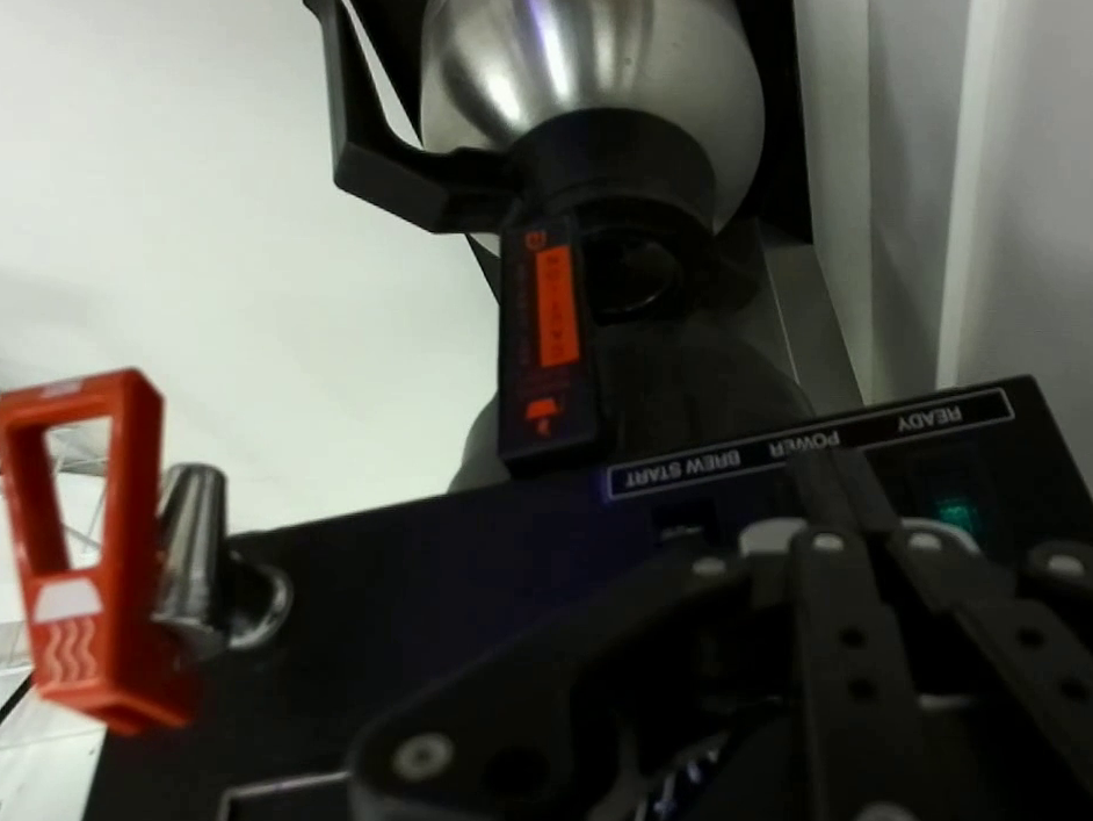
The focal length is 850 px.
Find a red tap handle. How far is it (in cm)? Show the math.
Location: (113, 662)
Edges: (70, 380), (126, 734)
Apparent span = √((126 − 70)² + (734 − 380)²) = 358 px
Actual span ≈ 6.6 cm
Distance from the camera = focal length × actual span / apparent span = 850 × 6.6 / 358 = 15.7 cm
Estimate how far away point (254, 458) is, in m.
0.743
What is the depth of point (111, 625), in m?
0.145
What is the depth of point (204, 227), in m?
0.546
